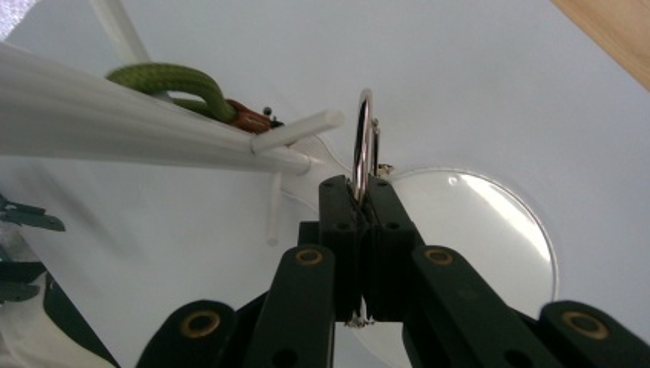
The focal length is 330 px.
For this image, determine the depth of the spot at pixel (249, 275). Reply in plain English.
In this image, the depth of the spot at pixel (249, 275) is roughly 303 millimetres.
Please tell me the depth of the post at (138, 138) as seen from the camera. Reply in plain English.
Judging by eye, the post at (138, 138) is 88 millimetres from the camera.
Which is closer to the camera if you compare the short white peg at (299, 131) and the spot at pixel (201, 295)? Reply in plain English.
Between the short white peg at (299, 131) and the spot at pixel (201, 295), the one closer to the camera is the short white peg at (299, 131).
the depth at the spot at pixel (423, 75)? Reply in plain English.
The camera sees the spot at pixel (423, 75) at a depth of 272 millimetres.
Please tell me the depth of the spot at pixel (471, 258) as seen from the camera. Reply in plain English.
The spot at pixel (471, 258) sits 265 millimetres from the camera.
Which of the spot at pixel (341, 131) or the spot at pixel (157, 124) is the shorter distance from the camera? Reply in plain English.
Of the spot at pixel (341, 131) and the spot at pixel (157, 124), the lower depth value goes to the spot at pixel (157, 124).
